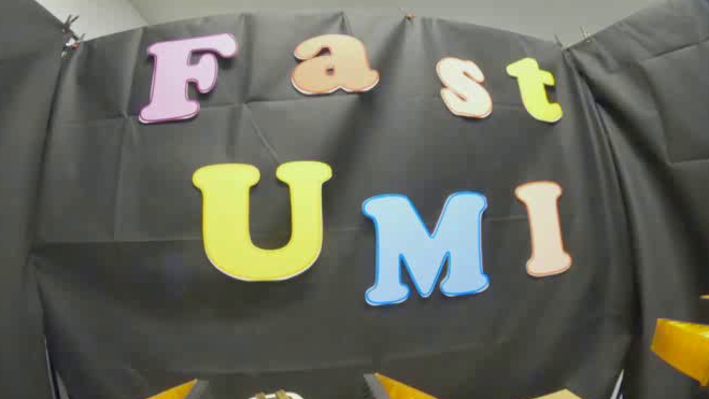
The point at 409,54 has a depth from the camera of 1086 mm.
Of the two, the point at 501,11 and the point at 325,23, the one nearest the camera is the point at 325,23.
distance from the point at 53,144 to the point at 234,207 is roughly 678 mm
